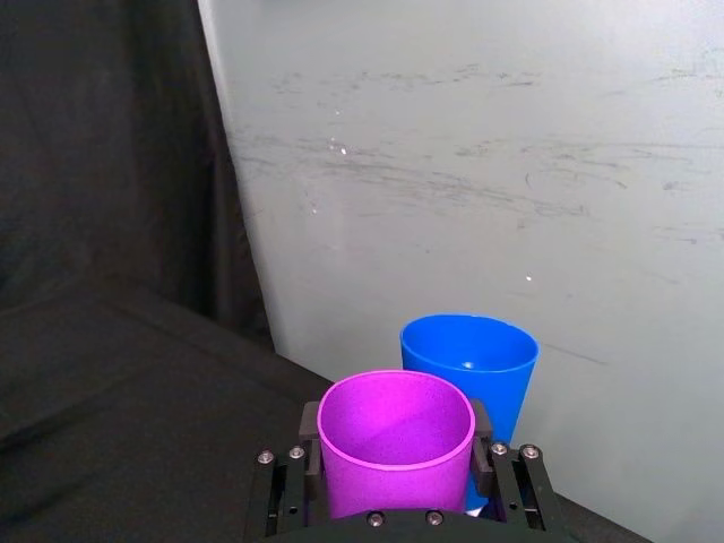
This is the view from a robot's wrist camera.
[request] I'd like the distance from the camera to the spot at [135, 238]. In cm, please. No need to be exact.
[reply] 79
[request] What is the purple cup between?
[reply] The purple cup is between the black jaws of the gripper.
[request] depth of the purple cup @ [396, 434]
In cm, please. No need to be exact.
[reply] 17
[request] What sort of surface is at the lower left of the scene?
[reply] Black cloth
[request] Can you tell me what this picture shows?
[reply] A robotic gripper is around a bright purple cup, with a blue cup just behind it, in front of a scuffed grey panel and dark fabric.
